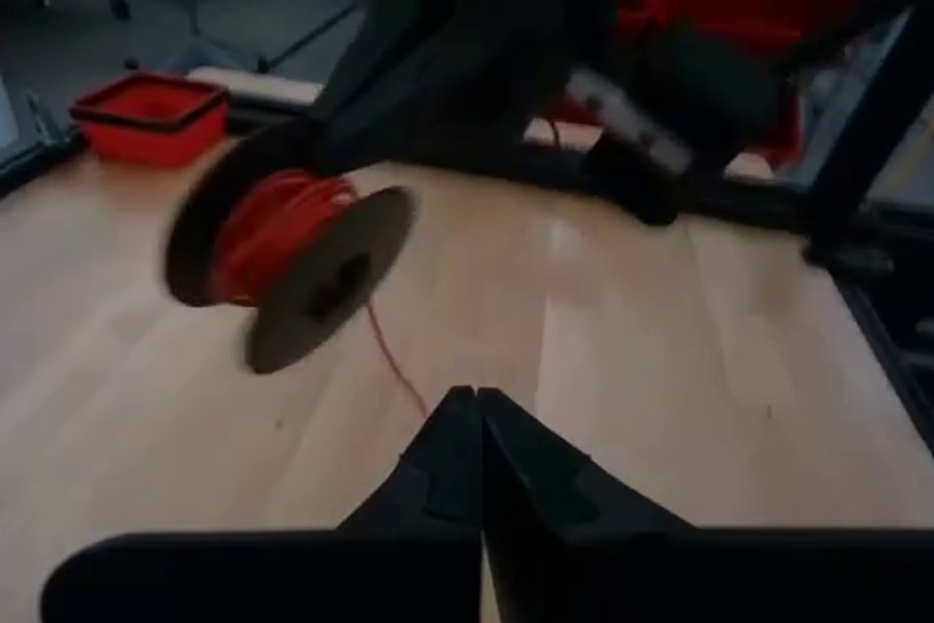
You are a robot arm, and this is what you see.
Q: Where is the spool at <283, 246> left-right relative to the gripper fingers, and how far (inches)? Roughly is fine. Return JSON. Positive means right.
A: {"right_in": -2}
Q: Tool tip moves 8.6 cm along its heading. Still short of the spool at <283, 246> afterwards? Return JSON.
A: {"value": false}
